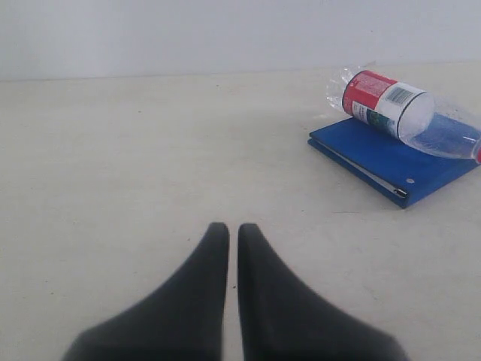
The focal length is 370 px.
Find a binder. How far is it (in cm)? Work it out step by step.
Position in the image: (376, 154)
Edges: (309, 139), (443, 186)
Size in the image = sqrt((443 - 309)^2 + (186 - 139)^2) = 142 px
Physical size: about 15.4 cm
Depth = focal length * physical size / size in the image = 370 * 15.4 / 142 = 40.1 cm
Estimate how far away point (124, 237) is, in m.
0.334
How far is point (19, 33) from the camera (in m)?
0.560
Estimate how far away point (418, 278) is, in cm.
30.5
